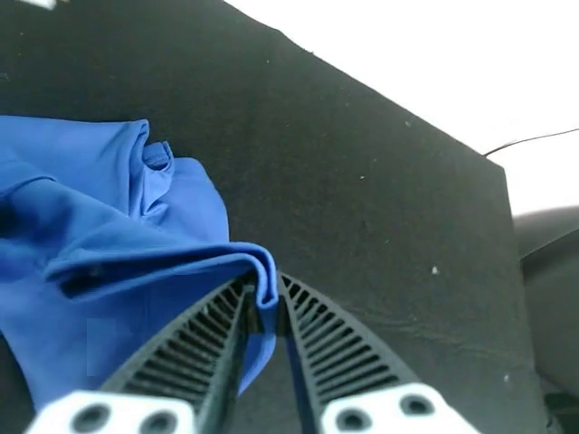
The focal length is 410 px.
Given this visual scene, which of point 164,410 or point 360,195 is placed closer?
point 164,410

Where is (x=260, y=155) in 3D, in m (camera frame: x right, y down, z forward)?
(-0.025, -0.057, 0.407)

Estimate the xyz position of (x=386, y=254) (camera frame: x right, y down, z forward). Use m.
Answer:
(0.110, 0.046, 0.443)

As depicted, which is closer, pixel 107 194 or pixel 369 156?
pixel 107 194

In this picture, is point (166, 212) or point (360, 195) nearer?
point (166, 212)

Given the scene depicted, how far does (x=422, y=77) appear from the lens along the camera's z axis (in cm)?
54.3

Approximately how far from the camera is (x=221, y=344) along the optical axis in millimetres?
100

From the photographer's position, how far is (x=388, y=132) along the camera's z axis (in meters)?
0.529

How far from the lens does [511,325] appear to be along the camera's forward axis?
19.93 inches

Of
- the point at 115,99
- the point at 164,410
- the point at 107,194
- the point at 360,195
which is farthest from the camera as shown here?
the point at 360,195

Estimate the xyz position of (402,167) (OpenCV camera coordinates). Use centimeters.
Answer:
(14.7, -5.6, 51.6)

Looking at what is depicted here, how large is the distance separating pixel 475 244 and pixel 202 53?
0.404 meters

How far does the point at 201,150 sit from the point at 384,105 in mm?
284

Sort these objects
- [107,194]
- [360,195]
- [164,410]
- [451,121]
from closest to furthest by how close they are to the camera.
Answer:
1. [164,410]
2. [107,194]
3. [360,195]
4. [451,121]

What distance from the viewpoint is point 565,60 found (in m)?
0.496

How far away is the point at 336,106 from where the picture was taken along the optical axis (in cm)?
49.6

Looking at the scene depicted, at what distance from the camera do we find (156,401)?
0.248ft

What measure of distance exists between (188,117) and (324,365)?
0.329m

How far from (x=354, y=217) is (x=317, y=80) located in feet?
0.578

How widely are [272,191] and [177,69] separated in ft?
0.484

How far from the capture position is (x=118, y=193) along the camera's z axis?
0.266 metres

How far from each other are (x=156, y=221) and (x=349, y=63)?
359mm

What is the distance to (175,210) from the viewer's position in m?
0.296
